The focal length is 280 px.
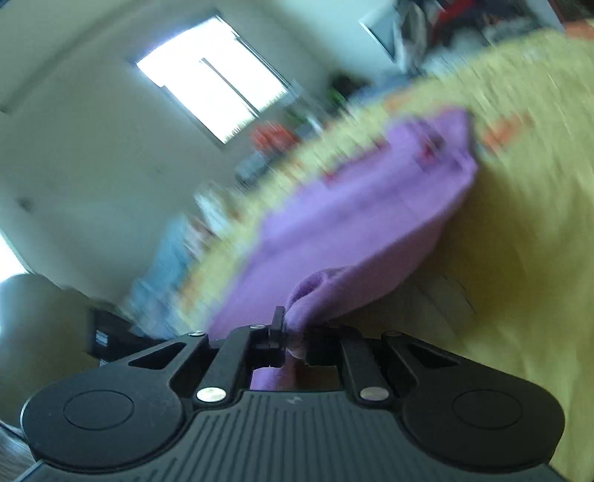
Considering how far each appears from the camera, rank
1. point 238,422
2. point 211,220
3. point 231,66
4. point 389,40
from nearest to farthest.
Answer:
point 238,422
point 211,220
point 389,40
point 231,66

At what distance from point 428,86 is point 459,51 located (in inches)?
51.68

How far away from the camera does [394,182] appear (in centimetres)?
33.3

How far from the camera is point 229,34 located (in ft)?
7.60

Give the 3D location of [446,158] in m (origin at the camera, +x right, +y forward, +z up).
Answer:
(0.178, 0.278, 0.107)

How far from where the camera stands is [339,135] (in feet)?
2.62

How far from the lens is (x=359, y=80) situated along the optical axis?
256.3 centimetres

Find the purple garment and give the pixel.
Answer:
(356, 222)

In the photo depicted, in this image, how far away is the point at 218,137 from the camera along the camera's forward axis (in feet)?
7.91

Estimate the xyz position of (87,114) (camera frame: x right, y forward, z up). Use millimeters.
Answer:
(-1920, 1808, 1253)

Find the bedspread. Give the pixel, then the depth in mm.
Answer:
(520, 241), 145 mm

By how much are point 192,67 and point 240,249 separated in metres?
2.57

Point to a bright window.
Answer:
[215,77]

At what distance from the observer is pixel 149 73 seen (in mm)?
2047

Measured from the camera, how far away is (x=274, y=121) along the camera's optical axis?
8.519ft

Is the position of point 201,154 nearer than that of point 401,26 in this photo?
No

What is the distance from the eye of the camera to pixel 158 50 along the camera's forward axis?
203.6 cm

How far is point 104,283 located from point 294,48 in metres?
3.19

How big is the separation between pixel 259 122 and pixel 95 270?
82.33 inches

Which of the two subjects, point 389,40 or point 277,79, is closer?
point 389,40
